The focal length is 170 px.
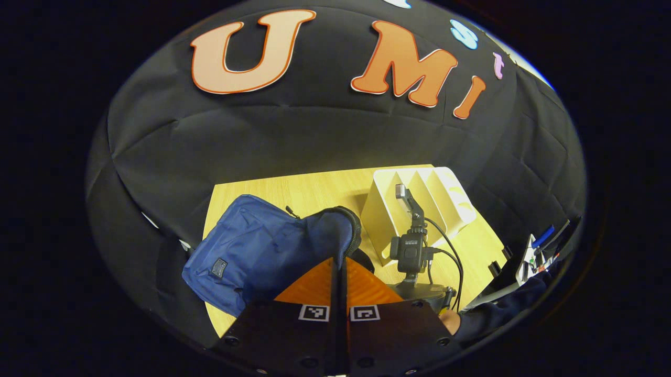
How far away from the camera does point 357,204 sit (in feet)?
1.932

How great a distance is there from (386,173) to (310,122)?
0.289 meters

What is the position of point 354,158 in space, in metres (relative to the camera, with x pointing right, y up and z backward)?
(0.078, 0.154, -0.661)

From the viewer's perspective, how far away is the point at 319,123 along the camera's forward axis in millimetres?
480

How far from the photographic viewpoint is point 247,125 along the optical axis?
42.1 cm

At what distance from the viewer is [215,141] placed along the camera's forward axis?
42.2 cm

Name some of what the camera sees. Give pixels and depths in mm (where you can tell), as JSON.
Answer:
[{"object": "desk", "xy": [314, 188], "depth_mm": 625}, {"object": "schoolbag", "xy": [251, 251], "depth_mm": 321}, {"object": "bookshelf", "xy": [419, 199]}]

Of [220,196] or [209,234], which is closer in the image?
[209,234]

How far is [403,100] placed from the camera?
0.445 m

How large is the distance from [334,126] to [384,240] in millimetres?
415

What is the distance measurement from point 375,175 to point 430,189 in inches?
9.80

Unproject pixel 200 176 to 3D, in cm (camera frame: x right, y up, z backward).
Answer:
(-52.8, 7.3, -50.2)

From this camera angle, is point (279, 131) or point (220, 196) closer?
point (279, 131)

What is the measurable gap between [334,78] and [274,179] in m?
0.474

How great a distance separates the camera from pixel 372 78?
14.12 inches

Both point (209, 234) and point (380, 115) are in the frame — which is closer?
point (209, 234)

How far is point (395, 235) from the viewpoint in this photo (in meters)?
0.356

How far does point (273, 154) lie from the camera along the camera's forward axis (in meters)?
0.547
